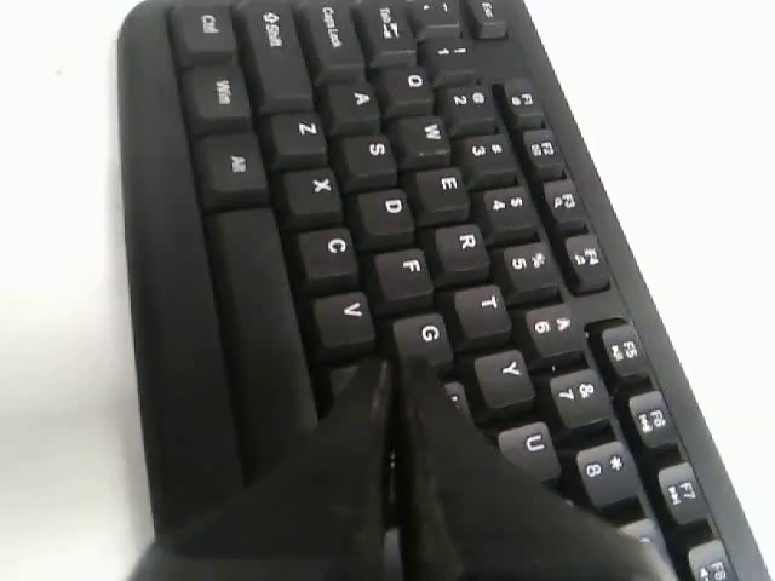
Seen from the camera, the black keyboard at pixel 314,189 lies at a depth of 0.17 m.
